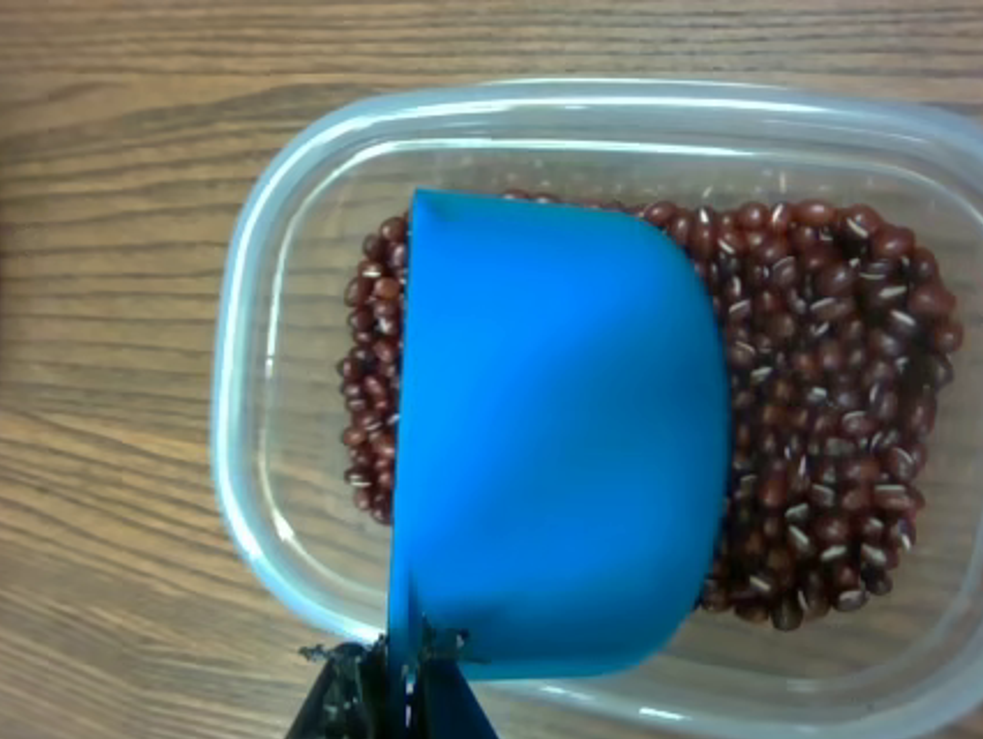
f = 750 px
Check whether the end effector's approach axis comes within 4 cm of the bowl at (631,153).
[A] No
[B] Yes

A

Tell me how much farther the gripper must advance to line up with the bowl.
[A] 3.8 cm
[B] 8.4 cm

B

